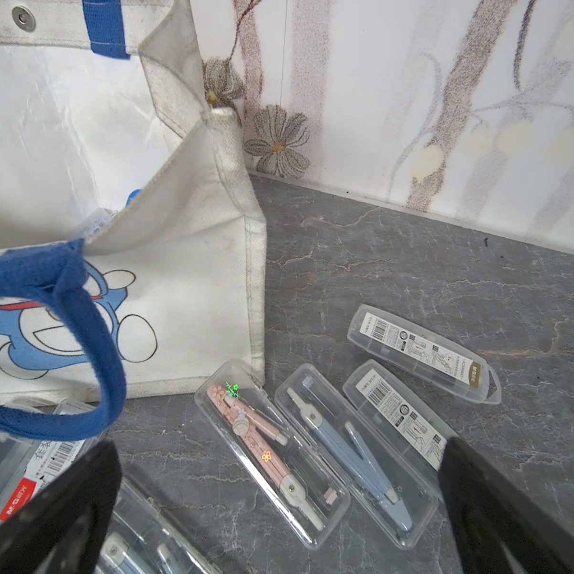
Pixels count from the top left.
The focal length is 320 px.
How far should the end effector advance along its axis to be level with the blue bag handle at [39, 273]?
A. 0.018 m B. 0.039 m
B
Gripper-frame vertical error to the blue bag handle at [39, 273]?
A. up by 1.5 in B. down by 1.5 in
A
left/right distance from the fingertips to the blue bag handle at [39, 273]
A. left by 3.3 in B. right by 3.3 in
A
